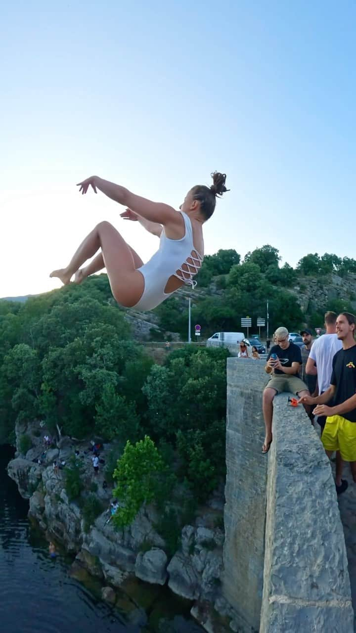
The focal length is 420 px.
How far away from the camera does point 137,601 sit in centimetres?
1542

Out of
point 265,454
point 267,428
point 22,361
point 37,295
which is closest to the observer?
point 267,428

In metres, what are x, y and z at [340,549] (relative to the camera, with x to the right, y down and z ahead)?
(0.92, 1.31, 2.35)

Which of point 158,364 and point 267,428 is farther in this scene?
point 158,364

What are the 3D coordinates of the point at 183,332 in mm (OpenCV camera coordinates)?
(507, 1433, 37312)

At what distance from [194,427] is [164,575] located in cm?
604

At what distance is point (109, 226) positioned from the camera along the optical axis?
3.34m

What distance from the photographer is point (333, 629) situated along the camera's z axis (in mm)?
1938

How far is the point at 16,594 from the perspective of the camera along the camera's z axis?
15.8 meters

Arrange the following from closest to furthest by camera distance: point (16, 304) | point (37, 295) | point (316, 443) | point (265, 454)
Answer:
point (316, 443) < point (265, 454) < point (37, 295) < point (16, 304)

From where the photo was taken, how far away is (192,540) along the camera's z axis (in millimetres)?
15914

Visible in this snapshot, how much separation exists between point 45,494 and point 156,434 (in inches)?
253

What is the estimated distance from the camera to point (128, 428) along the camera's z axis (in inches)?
802

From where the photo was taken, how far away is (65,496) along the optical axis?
19.7 metres

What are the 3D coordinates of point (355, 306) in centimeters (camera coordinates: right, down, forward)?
(2399, -130, 5647)

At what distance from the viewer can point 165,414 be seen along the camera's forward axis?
20.8m

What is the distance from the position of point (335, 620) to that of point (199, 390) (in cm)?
1760

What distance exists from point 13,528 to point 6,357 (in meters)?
10.1

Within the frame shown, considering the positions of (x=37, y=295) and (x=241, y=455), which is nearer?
(x=241, y=455)

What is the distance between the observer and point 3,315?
3628cm

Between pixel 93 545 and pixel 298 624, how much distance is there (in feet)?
58.5

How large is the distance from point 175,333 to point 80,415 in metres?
15.1
